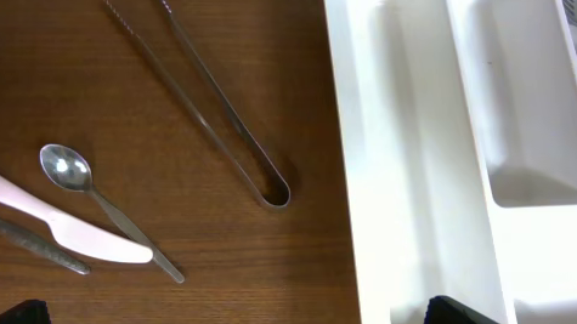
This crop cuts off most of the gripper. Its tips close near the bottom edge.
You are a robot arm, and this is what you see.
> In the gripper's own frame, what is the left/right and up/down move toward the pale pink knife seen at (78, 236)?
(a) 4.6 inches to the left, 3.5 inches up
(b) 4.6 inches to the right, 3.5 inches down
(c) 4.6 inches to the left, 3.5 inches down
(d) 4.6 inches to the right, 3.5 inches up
c
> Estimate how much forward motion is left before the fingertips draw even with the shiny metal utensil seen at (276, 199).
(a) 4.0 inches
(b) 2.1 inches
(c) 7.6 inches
c
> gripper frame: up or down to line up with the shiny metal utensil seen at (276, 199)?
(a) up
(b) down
b
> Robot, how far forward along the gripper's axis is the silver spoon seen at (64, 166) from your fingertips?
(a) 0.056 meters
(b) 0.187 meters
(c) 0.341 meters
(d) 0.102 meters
b
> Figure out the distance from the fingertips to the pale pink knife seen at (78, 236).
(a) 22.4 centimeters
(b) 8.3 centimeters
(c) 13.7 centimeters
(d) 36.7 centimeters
a
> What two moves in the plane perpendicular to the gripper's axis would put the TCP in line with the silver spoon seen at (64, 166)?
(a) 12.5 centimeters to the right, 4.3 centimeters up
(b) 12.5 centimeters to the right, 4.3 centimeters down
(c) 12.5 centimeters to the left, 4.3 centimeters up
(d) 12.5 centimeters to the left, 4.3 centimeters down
d
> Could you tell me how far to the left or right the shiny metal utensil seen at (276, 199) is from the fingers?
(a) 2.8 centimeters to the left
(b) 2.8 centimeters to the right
b
